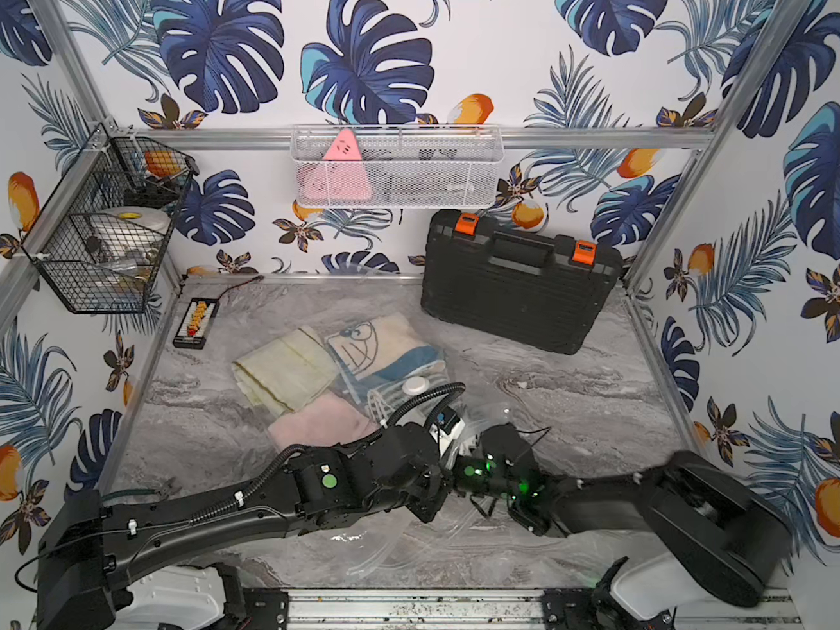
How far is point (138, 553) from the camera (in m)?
0.419
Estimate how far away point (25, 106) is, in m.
0.752
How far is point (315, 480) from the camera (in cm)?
51.1
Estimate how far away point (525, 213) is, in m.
1.112
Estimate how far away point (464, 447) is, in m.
0.798
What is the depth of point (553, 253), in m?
0.901
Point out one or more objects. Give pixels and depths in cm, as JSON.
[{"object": "clear plastic vacuum bag", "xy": [346, 379], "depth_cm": 101.9}, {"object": "black white striped towel", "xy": [382, 402], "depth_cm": 95.3}, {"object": "blue white patterned towel", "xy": [387, 363], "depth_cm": 103.5}, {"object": "cream striped folded towel", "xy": [294, 367], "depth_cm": 102.9}, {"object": "pink folded towel", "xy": [314, 425], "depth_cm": 92.1}, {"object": "black wire basket", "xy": [97, 246], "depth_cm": 86.2}]
